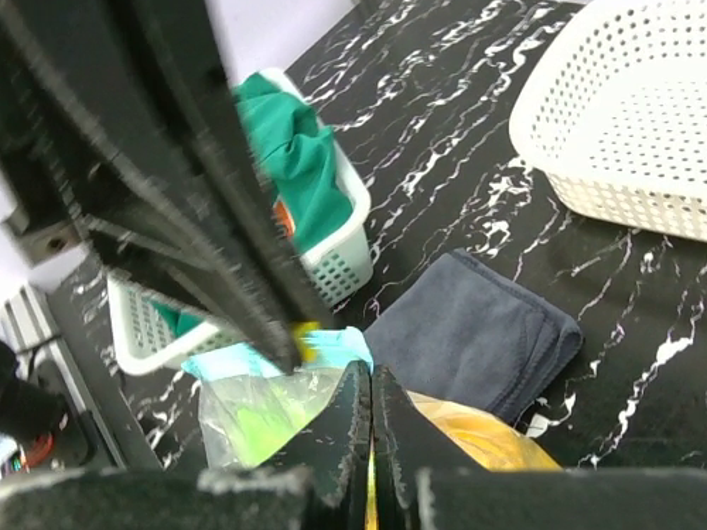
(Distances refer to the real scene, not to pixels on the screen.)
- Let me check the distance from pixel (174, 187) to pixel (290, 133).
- 37.3 centimeters.
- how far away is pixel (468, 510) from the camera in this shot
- 3.7 centimeters.
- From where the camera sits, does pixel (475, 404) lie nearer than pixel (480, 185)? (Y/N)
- Y.
